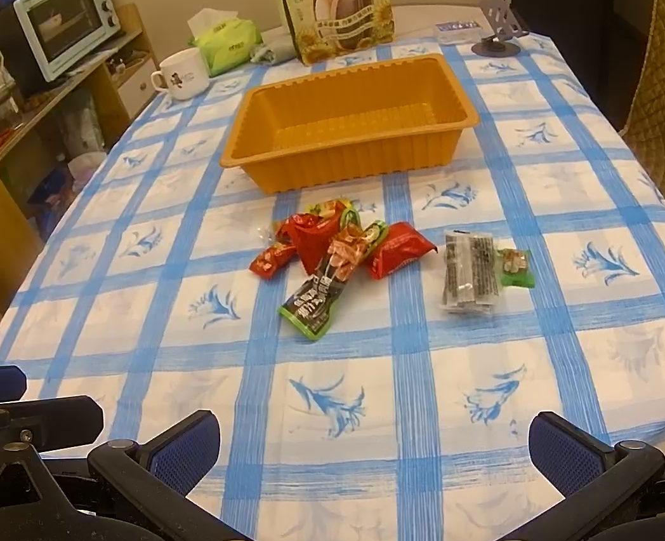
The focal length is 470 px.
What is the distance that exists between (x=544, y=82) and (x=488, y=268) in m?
0.423

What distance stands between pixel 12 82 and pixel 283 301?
51.46 inches

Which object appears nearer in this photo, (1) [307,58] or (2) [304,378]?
(2) [304,378]

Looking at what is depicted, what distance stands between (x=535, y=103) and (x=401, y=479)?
532 mm

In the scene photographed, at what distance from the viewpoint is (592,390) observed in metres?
0.295

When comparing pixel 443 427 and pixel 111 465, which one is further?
pixel 443 427

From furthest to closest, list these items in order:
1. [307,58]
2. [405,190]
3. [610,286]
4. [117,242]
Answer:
[307,58] > [117,242] > [405,190] > [610,286]

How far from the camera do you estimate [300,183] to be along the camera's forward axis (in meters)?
0.531

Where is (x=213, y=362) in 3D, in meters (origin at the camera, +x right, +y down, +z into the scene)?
(-0.102, 0.077, 0.392)

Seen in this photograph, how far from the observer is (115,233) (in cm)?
57.7

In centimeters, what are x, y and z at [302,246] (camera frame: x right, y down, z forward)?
(-2.7, -2.2, 42.9)

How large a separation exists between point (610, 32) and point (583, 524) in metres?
1.394

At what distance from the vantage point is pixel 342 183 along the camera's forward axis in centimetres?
53.0

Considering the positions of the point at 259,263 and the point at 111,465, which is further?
the point at 259,263

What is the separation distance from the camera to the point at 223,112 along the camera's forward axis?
76.9cm

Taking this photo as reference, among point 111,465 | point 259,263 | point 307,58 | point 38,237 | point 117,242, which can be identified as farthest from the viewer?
point 38,237

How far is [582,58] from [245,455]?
1310mm

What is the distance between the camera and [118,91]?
1373 mm

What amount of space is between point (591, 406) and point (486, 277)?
0.133 m

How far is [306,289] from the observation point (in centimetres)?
40.4

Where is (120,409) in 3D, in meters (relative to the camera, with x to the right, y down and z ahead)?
(-0.189, 0.118, 0.377)

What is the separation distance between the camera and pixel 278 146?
0.626 metres

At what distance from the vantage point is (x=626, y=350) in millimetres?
309
